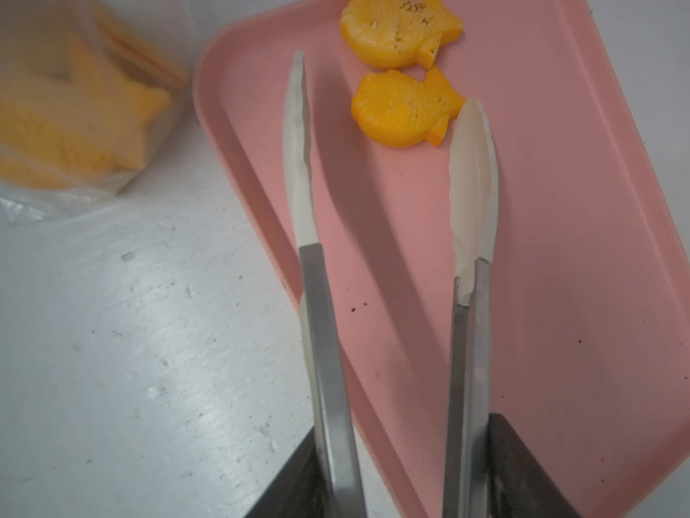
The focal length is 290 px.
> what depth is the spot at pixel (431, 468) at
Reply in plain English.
Close to 14.7 cm.
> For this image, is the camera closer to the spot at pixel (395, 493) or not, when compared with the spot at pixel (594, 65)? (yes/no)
yes
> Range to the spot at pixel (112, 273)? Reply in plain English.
14.5 cm, roughly.
